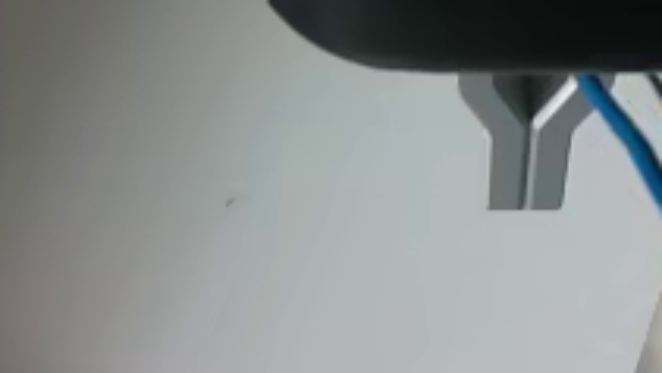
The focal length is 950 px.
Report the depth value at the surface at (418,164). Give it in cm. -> 124.2 cm or so.
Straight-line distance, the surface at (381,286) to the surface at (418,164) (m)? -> About 0.167 m apart.
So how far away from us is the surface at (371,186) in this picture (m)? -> About 1.271 m from the camera.
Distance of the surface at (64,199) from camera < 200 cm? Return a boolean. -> true
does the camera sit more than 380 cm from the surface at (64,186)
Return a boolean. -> false
